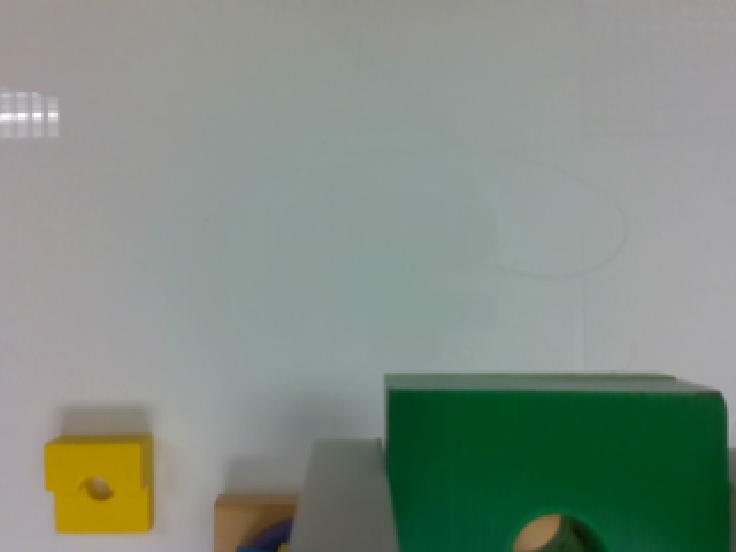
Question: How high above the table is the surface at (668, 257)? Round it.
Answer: 0.00 m

